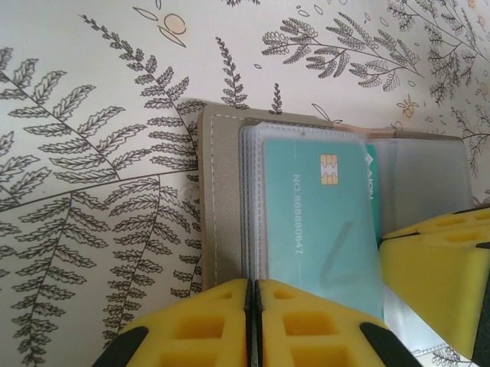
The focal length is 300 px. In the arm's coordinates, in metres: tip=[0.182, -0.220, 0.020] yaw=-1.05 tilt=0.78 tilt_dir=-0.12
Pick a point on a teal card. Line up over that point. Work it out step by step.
Teal card: pixel (322, 248)
Spot straight below the gripper: (239, 288)
Gap right in the image ≈ 0.026 m
Gap up in the image ≈ 0.013 m
Image right, in the arm's axes = (cos(yaw), sin(yaw)) = (cos(-1.05), sin(-1.05)) = (0.498, -0.867)
Image up, in the arm's axes = (-sin(yaw), cos(yaw)) = (0.867, 0.498)
Move = gap right · image right + gap up · image up = 0.026 · (0.498, -0.867) + 0.013 · (0.867, 0.498) = (0.024, -0.016) m
New position = tip + move = (0.182, -0.220) + (0.024, -0.016) = (0.206, -0.236) m
Length of the move = √(0.024² + (-0.016)²) = 0.029 m
Lined up already (within 0.02 m)? 0.029 ≥ 0.02, so no
